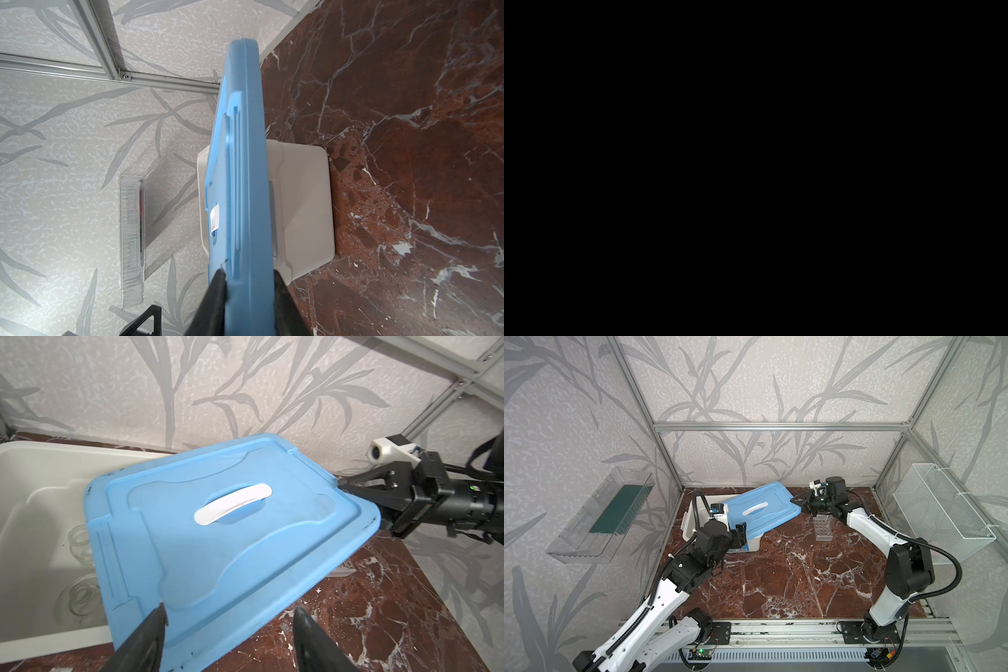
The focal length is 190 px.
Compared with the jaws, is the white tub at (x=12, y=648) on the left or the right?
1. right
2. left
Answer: 2
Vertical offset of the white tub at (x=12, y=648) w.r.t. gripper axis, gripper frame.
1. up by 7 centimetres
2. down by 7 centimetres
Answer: 2
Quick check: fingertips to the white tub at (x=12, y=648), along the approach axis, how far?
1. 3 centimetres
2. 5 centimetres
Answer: 1
